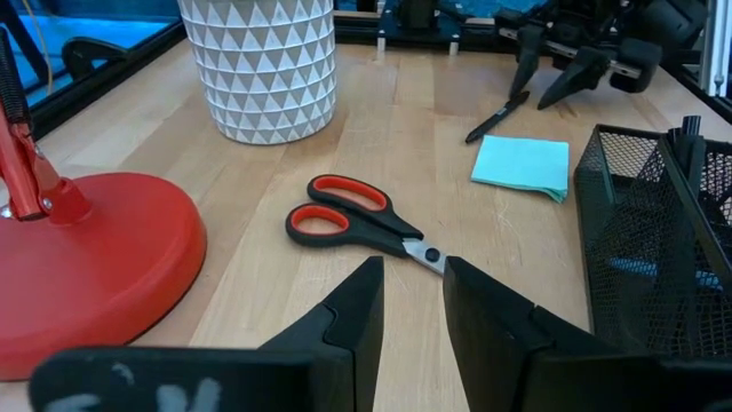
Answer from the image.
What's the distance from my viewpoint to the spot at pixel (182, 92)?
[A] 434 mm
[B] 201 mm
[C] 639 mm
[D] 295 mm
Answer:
A
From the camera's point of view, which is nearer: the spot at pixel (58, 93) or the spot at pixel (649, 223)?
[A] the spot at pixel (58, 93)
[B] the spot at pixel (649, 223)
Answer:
B
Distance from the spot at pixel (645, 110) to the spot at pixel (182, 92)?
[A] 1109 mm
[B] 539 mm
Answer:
B
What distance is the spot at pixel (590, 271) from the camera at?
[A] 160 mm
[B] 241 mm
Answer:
B
